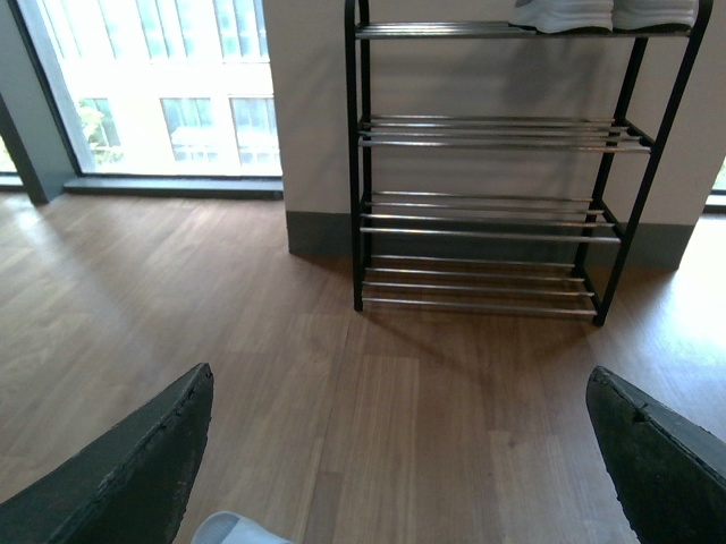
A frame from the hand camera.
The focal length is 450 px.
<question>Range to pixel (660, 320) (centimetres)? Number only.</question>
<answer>88.8</answer>
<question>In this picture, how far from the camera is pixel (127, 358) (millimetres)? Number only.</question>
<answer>849</answer>
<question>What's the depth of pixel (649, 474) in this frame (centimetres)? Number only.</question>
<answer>7.9</answer>
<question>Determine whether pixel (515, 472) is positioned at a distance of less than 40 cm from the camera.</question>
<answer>no</answer>
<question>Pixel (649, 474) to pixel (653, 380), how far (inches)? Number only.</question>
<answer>32.2</answer>
